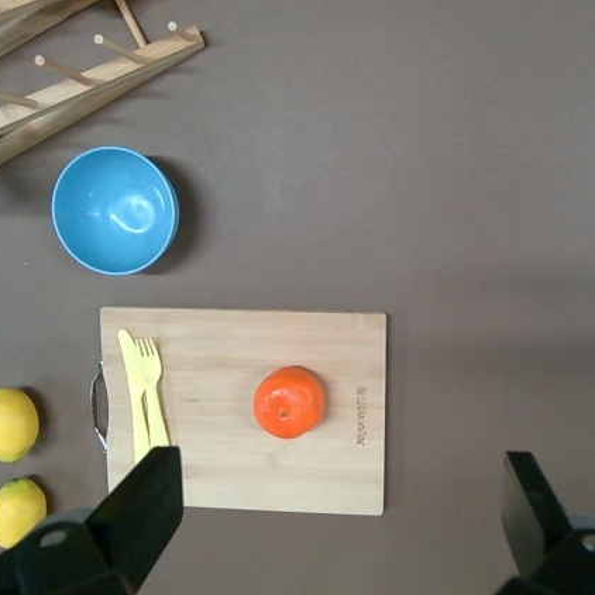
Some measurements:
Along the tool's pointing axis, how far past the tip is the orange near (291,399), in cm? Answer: The forward distance from the fingertips along the tool axis to the orange near (291,399) is 40 cm.
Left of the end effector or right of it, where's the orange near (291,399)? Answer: With the gripper as reference, the orange near (291,399) sits to the left.
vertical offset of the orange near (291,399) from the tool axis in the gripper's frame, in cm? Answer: For the arm to point straight at the orange near (291,399), its up/down shift in the gripper's own frame is 10 cm down.
